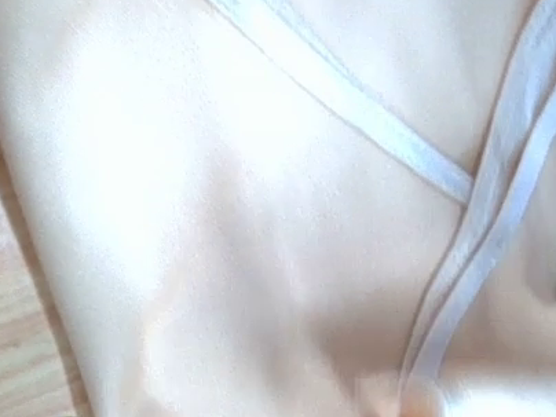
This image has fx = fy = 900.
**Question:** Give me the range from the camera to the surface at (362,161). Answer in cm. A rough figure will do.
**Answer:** approximately 23 centimeters

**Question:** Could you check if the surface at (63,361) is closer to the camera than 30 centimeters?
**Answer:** yes

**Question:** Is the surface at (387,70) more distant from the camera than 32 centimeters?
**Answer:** no

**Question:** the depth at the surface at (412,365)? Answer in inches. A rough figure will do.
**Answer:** approximately 10 inches

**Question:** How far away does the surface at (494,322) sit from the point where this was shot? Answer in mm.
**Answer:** approximately 262 millimeters

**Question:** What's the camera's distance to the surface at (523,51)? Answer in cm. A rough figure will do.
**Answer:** approximately 26 centimeters

